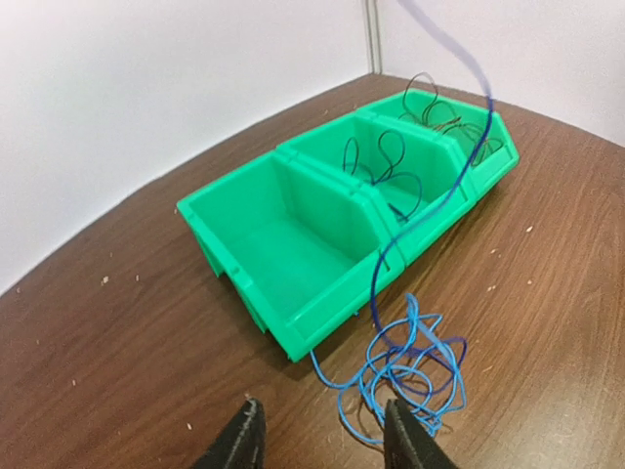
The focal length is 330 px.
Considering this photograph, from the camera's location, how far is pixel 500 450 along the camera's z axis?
172mm

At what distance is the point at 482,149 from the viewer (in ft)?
1.198

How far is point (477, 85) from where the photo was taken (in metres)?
0.620

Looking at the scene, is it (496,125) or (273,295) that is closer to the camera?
(273,295)

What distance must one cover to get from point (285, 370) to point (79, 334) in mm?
252

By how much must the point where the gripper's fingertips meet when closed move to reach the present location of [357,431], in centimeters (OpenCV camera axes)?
(2.5, 7.8, 11.1)

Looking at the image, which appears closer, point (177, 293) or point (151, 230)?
point (177, 293)

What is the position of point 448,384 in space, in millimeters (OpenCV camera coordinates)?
(95, 104, 217)

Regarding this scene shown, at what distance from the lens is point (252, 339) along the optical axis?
272 mm

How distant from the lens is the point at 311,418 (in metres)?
0.216

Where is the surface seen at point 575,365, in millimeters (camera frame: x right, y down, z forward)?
(207, 98, 198)

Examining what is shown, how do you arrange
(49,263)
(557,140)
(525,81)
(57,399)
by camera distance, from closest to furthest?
(57,399) → (49,263) → (557,140) → (525,81)

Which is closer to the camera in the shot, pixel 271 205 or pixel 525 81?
pixel 271 205

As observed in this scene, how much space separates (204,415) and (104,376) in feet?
0.408

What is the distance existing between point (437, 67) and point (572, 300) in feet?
2.095

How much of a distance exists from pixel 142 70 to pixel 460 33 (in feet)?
2.107

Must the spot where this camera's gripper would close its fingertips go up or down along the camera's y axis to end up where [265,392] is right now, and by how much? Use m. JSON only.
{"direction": "down", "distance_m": 0.062}

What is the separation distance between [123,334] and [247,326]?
141mm

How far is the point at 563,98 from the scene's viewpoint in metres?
0.487

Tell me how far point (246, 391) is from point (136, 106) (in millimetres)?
485

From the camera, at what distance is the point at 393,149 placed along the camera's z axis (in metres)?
0.356

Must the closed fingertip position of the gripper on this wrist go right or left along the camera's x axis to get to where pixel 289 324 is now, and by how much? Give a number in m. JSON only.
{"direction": "left", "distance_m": 0.022}

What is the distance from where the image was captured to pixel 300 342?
0.736 feet

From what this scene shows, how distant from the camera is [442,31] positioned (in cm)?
60.1

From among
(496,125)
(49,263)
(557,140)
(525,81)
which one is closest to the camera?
(496,125)

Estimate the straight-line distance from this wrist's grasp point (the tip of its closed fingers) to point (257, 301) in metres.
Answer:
0.130

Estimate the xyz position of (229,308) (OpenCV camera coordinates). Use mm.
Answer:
(-85, 60, 299)
